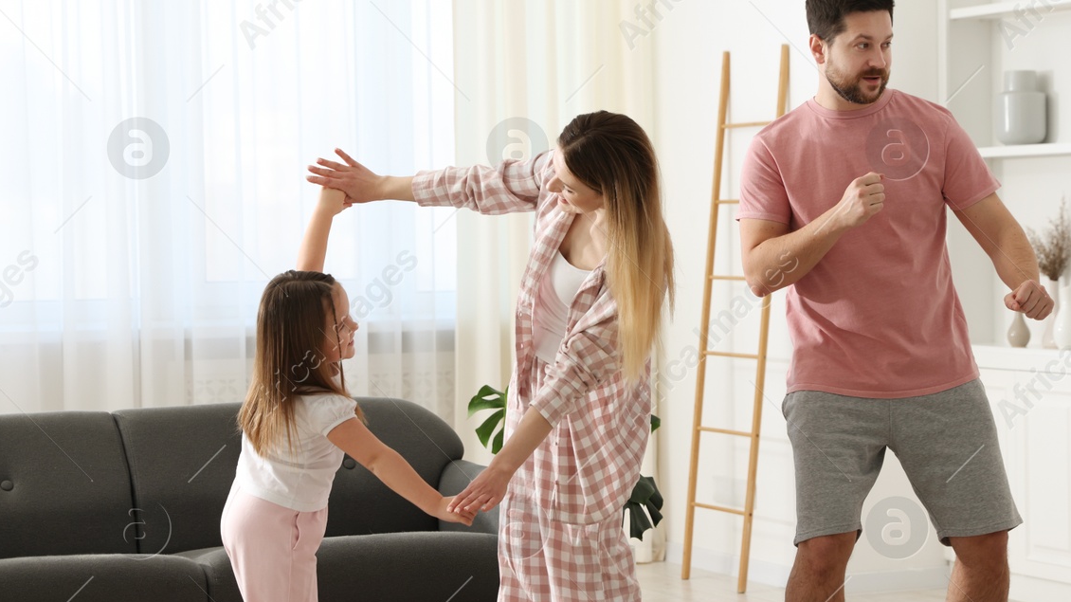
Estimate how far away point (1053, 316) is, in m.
5.49
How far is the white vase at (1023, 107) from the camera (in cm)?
556.2
